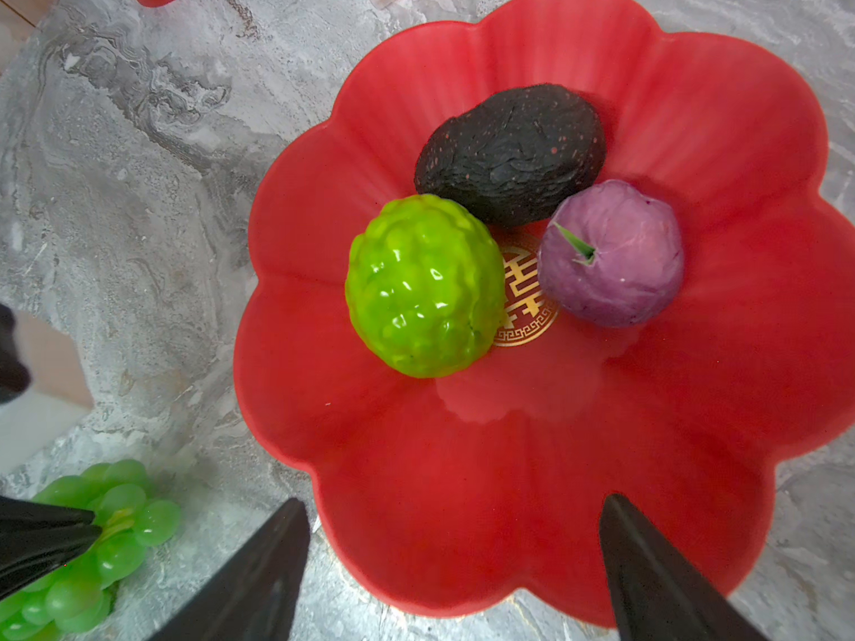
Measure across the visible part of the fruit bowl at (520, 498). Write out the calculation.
Physical size ≈ 24.3 cm
Edge pixels: (240, 408), (854, 227)
Size in the image = √((854 - 240)² + (408 - 227)²) = 640 px
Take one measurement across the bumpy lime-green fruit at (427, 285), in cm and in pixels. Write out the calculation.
Physical size ≈ 6.7 cm
Edge pixels: (345, 292), (504, 280)
Size in the image = √((504 - 345)² + (292 - 280)²) = 159 px
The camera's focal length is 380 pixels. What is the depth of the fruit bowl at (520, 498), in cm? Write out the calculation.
Distance from the camera = focal length × physical size / size in the image = 380 × 24.3 / 640 = 14.4 cm
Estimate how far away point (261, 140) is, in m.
0.28
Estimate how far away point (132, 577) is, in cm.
21.8
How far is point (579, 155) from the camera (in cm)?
16.0
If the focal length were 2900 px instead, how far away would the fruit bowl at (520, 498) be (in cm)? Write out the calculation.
Distance from the camera = focal length × physical size / size in the image = 2900 × 24.3 / 640 = 110.1 cm
